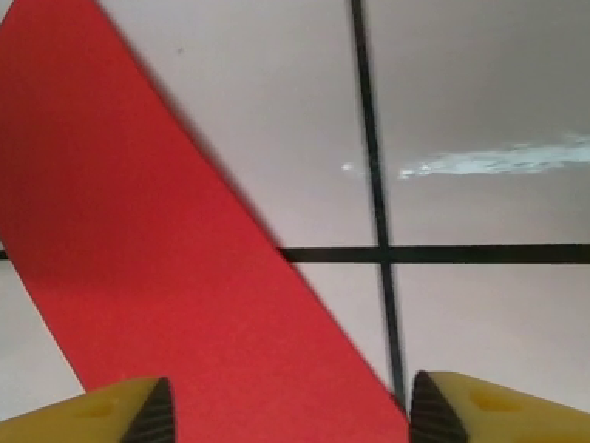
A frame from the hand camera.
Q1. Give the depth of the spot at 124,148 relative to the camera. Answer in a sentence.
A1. The distance from the camera to the spot at 124,148 is 181 millimetres.

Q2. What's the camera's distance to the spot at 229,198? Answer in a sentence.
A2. The spot at 229,198 lies at roughly 163 millimetres from the camera.

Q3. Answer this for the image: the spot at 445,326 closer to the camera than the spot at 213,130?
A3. yes

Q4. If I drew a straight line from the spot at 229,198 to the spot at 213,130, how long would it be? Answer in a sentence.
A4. As the crow flies, the spot at 229,198 to the spot at 213,130 is 19 millimetres.

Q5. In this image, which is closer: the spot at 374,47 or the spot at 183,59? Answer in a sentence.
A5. Of the spot at 374,47 and the spot at 183,59, the one in front from the camera's view is the spot at 374,47.

